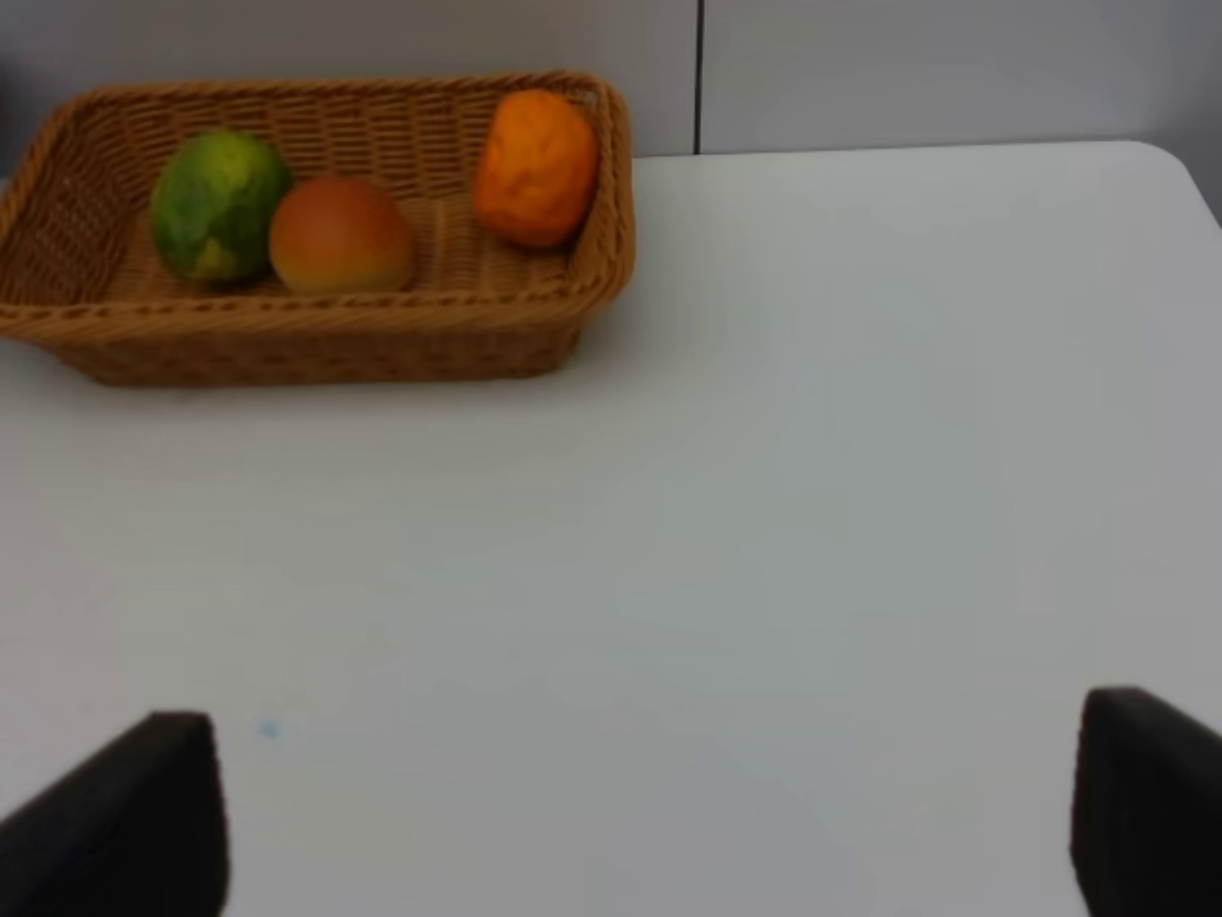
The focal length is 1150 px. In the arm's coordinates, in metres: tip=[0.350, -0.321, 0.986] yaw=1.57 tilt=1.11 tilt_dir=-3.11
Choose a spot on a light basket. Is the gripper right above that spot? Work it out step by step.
Light basket: at (325, 344)
Spot straight below the gripper: below the picture
Gap right in the picture ≈ -0.142 m
Gap up in the picture ≈ 0.322 m
Picture right, in the arm's axes = (cos(yaw), sin(yaw)) = (cos(1.57), sin(1.57)) = (0.001, 1.000)
Picture up, in the arm's axes = (-sin(yaw), cos(yaw)) = (-1.000, 0.001)
Move = gap right × picture right + gap up × picture up = -0.142 × (0.001, 1.000) + 0.322 × (-1.000, 0.001) = (-0.322, -0.142) m
Target = tip + move = (0.350, -0.321) + (-0.322, -0.142) = (0.028, -0.463) m
Distance to move = √((-0.322)² + (-0.142)²) = 0.352 m
Lined up (within 0.02 m)? 0.352 ≥ 0.02, so no
